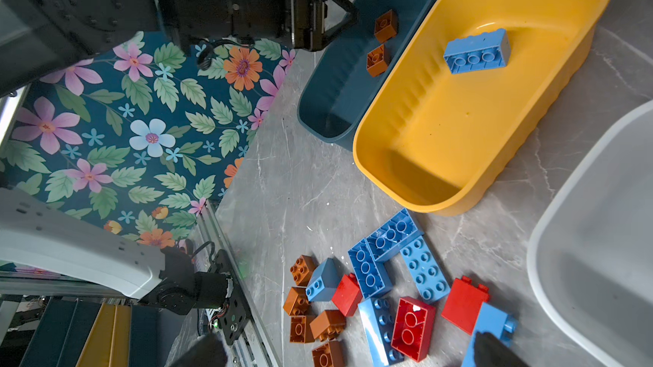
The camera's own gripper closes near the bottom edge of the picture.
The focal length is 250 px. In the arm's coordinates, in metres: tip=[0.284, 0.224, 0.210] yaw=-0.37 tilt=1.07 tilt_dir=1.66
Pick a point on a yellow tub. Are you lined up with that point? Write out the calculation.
Yellow tub: pixel (444, 127)
Going straight down, the gripper lands at: (476, 339)
Error right in the image ≈ 0.012 m, after correcting for the viewing angle (in raw pixels, the point is left of the landing spot)
Error up in the image ≈ 0.218 m
Image right, in the arm's axes = (cos(yaw), sin(yaw)) = (cos(-0.37), sin(-0.37)) = (0.932, -0.362)
Image up, in the arm's axes = (-sin(yaw), cos(yaw)) = (0.362, 0.932)
Move = error right × image right + error up × image up = 0.012 × (0.932, -0.362) + 0.218 × (0.362, 0.932) = (0.090, 0.199) m
Target = tip + move = (0.284, 0.224) + (0.090, 0.199) = (0.374, 0.423) m
Length of the move = √(0.090² + 0.199²) = 0.218 m
Lined up (within 0.02 m)? 0.218 ≥ 0.02, so no
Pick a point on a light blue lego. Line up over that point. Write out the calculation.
Light blue lego: pixel (482, 51)
Going straight down, the gripper lands at: (476, 339)
Error right in the image ≈ 0.070 m
Error up in the image ≈ 0.267 m
Image right, in the arm's axes = (cos(yaw), sin(yaw)) = (cos(-0.37), sin(-0.37)) = (0.932, -0.362)
Image up, in the arm's axes = (-sin(yaw), cos(yaw)) = (0.362, 0.932)
Move = error right × image right + error up × image up = 0.070 × (0.932, -0.362) + 0.267 × (0.362, 0.932) = (0.162, 0.224) m
Target = tip + move = (0.284, 0.224) + (0.162, 0.224) = (0.446, 0.448) m
Length of the move = √(0.162² + 0.224²) = 0.276 m
Lined up before moving (within 0.02 m)? 0.276 ≥ 0.02, so no
